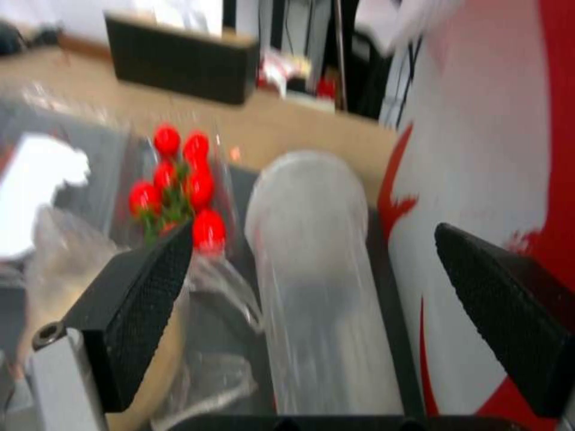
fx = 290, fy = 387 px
Which of the cup at (317, 269) and the spot at pixel (196, 333) is at the front, depth-wise?
the cup at (317, 269)
How far off is the cup at (317, 269) from the spot at pixel (273, 69)?
93.0 cm
closer to camera: the spot at pixel (89, 268) or the spot at pixel (47, 366)?
the spot at pixel (47, 366)
The spot at pixel (476, 63) is how far from the camera?
13.7 cm
the depth at the spot at pixel (273, 69)?
100.0 cm
Can you tell how far the spot at pixel (287, 73) is from the camera?
100.7 cm
Depth reading at the spot at pixel (403, 143)?
24.9 cm
